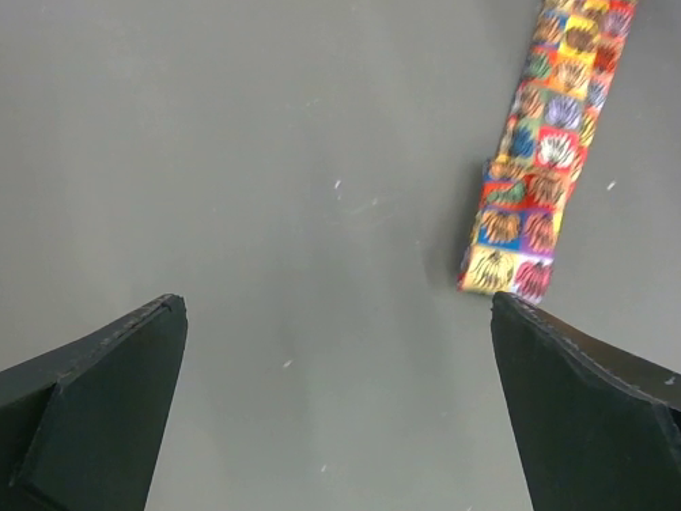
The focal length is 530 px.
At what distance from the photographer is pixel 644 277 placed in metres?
0.281

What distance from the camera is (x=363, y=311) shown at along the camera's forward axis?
26.4 cm

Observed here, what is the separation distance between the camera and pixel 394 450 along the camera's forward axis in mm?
257

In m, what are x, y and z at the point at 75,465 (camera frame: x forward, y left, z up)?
(0.090, 0.045, -0.036)

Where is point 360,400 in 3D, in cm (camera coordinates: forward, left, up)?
(25.8, -1.0, -7.0)

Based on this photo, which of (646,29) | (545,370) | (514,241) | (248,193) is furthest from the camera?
(646,29)

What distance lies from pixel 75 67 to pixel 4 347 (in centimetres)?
14.2

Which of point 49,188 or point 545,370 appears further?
point 49,188

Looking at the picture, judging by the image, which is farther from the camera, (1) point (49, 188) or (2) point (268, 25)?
(2) point (268, 25)

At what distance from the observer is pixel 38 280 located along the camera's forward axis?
251 mm

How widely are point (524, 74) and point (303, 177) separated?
13.3 cm

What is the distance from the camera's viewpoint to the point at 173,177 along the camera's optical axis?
0.263 m

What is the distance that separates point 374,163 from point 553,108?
0.327 feet

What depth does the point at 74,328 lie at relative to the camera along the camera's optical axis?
0.249 meters

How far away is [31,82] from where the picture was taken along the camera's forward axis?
0.262 metres

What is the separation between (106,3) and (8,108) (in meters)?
0.074

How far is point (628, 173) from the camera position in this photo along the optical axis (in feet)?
0.945

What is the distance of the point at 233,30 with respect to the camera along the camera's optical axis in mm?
276

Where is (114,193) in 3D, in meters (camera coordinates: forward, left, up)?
(0.259, 0.112, 0.031)

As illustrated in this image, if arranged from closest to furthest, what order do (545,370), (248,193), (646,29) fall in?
(545,370)
(248,193)
(646,29)

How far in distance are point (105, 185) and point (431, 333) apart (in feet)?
0.583

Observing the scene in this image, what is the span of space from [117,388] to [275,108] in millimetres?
196

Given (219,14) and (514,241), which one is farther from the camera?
(219,14)
